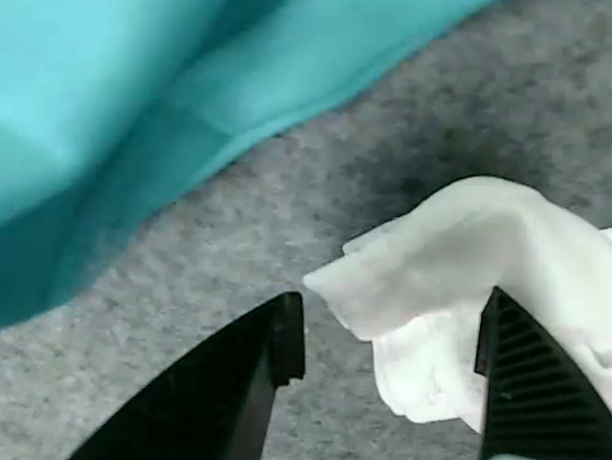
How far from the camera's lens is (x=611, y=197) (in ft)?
0.39

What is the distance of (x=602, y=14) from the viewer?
9.7 cm

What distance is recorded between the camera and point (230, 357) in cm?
10.9

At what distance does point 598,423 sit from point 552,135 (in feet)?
0.18

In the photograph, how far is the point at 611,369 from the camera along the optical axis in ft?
0.42

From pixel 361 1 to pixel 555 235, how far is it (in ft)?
0.20

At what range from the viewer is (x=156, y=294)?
144 mm

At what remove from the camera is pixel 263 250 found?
0.13 metres

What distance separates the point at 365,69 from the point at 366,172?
0.02 metres

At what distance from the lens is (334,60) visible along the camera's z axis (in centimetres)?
10.1

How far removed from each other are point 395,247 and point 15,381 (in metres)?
0.12

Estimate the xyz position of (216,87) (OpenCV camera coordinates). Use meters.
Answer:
(-0.016, -0.025, 0.103)

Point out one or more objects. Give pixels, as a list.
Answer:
- smooth teal fabric shirt (125, 57)

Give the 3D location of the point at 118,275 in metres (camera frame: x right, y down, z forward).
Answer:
(-0.045, 0.011, 0.140)

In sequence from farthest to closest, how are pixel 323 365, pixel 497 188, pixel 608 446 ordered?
pixel 323 365 > pixel 497 188 > pixel 608 446

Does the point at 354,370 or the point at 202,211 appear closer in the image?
the point at 202,211

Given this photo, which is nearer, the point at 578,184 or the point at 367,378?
the point at 578,184

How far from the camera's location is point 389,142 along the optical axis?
0.12 meters
